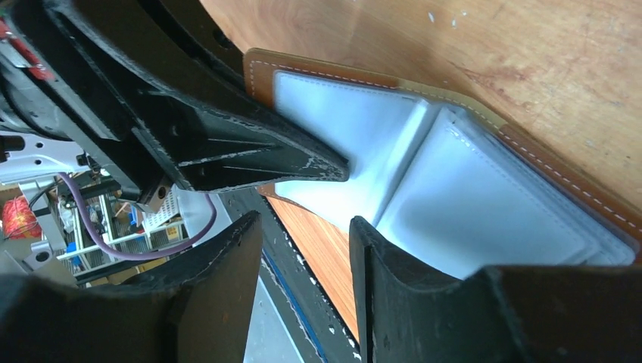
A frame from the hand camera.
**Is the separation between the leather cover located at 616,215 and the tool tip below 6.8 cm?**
Nope

